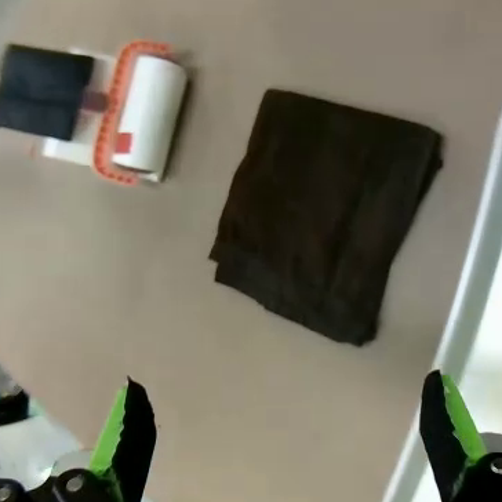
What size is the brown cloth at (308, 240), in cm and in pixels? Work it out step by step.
Actual size ≈ 16.5 cm
Opposite edges: (280, 314), (360, 110)
Size in pixels = √((360 - 280)² + (314 - 110)²) = 219 px
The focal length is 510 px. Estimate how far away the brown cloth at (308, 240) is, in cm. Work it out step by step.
Distance = focal length · actual size / size in pixels = 510 · 16.5 / 219 = 38.4 cm
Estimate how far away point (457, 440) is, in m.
0.098
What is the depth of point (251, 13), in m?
0.435
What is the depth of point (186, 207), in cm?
46.4
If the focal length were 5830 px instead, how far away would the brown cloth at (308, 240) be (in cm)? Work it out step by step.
Distance = focal length · actual size / size in pixels = 5830 · 16.5 / 219 = 439.2 cm
